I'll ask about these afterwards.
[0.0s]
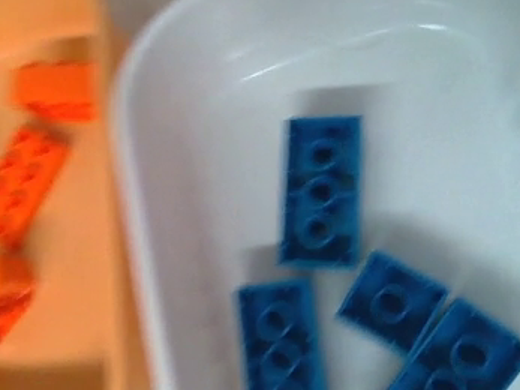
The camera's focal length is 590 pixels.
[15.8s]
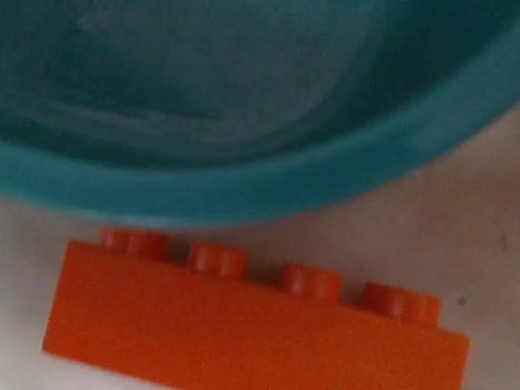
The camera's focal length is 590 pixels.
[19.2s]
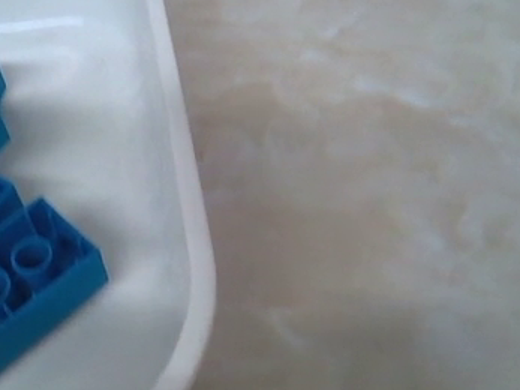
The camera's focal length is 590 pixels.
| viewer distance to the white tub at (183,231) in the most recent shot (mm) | 138 |
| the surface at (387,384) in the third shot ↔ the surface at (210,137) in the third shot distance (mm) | 118 |
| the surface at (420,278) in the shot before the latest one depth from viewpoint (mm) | 123 |
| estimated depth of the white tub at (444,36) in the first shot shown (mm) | 271 |
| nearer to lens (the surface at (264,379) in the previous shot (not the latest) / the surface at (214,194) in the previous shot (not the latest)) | surface at (214,194) in the previous shot (not the latest) |
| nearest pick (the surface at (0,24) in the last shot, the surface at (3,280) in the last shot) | surface at (3,280) in the last shot |
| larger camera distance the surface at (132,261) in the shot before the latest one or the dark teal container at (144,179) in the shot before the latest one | surface at (132,261) in the shot before the latest one |
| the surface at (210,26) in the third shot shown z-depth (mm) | 290 |
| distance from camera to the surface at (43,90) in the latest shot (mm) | 253 |
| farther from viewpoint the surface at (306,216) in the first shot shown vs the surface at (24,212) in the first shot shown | surface at (24,212) in the first shot shown |
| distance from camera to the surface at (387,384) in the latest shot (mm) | 182 |
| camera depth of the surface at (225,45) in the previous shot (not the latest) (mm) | 124 |
